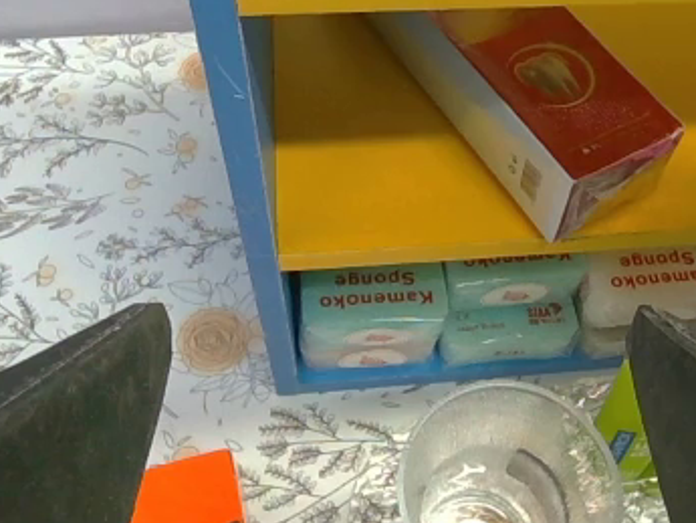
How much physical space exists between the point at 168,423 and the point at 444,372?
146 millimetres

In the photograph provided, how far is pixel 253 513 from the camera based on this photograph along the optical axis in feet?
1.300

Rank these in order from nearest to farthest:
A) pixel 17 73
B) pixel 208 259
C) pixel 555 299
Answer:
pixel 555 299 → pixel 208 259 → pixel 17 73

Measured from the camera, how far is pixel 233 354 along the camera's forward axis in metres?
0.440

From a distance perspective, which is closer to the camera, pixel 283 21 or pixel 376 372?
pixel 283 21

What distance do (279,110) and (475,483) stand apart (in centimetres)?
19.2

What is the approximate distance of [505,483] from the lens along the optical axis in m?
0.361

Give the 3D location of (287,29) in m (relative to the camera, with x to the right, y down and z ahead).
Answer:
(-0.028, -0.108, 0.368)

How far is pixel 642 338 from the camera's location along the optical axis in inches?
5.66

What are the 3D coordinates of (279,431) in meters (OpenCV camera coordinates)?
(-0.035, 0.087, 0.417)

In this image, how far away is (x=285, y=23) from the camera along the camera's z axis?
0.370 m

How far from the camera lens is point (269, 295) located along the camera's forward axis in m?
0.331

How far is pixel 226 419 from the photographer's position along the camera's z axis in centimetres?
42.1

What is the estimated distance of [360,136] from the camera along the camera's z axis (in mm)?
334

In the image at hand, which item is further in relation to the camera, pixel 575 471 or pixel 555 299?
pixel 555 299

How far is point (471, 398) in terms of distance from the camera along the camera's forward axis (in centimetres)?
31.1

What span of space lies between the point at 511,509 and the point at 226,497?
0.133m

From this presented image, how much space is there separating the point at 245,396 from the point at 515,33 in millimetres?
234

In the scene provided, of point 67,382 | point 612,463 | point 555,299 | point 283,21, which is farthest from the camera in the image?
point 555,299

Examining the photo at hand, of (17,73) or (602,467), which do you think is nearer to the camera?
(602,467)

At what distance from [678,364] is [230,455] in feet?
0.968

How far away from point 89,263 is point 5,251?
2.01 inches

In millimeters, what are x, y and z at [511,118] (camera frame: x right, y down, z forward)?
(60, -53, 286)
